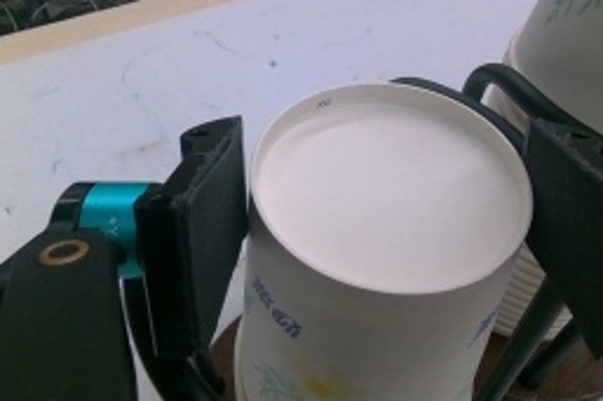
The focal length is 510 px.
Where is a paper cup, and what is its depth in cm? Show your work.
Pixel: (390, 188)
Endpoints: (250, 250), (507, 272)
Span in the image = sqrt((507 - 250)^2 + (272 - 250)^2) = 258 px
Actual span ≈ 4.3 cm
Distance from the camera = focal length * actual span / span in the image = 510 * 4.3 / 258 = 8.5 cm
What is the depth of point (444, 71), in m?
0.358
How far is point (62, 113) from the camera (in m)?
0.310
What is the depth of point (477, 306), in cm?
8.3
